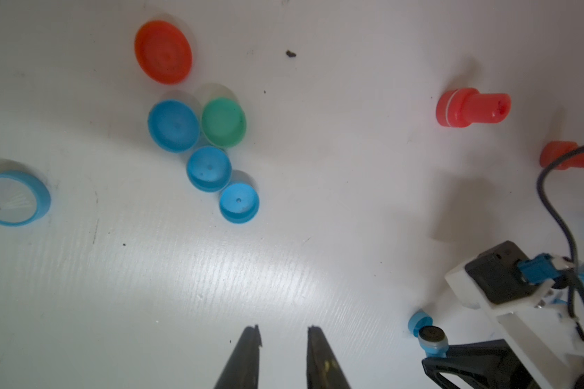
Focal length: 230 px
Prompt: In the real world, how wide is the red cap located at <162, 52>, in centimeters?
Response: 2.7 cm

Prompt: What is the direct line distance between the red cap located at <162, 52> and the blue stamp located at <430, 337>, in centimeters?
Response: 32.1 cm

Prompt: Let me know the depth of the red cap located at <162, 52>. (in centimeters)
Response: 12.1 cm

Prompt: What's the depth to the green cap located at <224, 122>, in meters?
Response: 0.138 m

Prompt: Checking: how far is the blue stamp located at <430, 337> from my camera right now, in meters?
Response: 0.243 m

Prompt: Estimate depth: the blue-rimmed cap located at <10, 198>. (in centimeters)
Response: 11.7 cm

